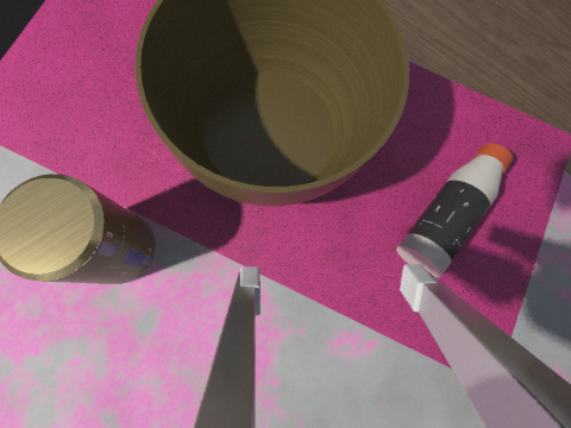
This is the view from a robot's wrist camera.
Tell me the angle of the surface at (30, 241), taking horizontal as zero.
0 degrees

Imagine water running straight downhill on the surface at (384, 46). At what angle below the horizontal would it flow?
88 degrees

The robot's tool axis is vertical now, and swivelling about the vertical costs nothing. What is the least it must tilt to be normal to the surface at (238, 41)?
72 degrees

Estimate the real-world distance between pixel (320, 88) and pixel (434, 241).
186 millimetres

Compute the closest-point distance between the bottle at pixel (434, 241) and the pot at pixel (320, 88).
79 millimetres

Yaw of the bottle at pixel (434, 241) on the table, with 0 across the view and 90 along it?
51 degrees

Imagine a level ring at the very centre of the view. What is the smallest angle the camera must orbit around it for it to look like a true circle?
13 degrees

